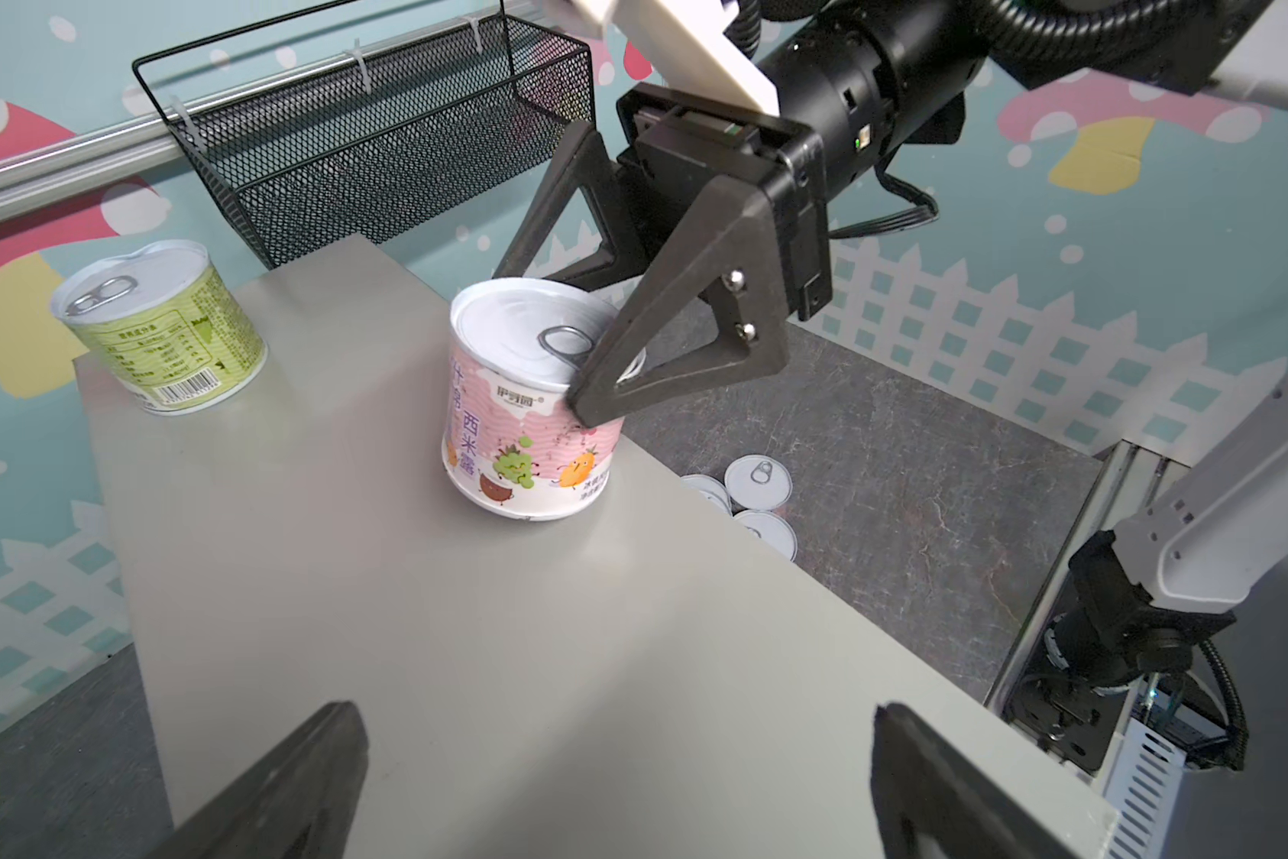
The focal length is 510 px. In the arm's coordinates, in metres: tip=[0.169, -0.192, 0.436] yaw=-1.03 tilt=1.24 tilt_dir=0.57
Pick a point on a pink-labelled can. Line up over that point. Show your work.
Pink-labelled can: at (531, 413)
Going straight down, the gripper lands at: (634, 828)
Gap right in the image ~ -0.027 m
Gap up in the image ~ 0.101 m
Image right, in the arm's axes = (cos(yaw), sin(yaw)) = (cos(-1.03), sin(-1.03)) = (0.515, -0.857)
Image up, in the arm's axes = (-sin(yaw), cos(yaw)) = (0.857, 0.515)
Move = gap right * image right + gap up * image up = -0.027 * (0.515, -0.857) + 0.101 * (0.857, 0.515) = (0.073, 0.075) m
New position = tip + move = (0.169, -0.192) + (0.073, 0.075) = (0.242, -0.117) m
Distance to move = sqrt(0.073**2 + 0.075**2) = 0.105 m
Lined up before the move (within 0.02 m)? 0.105 >= 0.02, so no
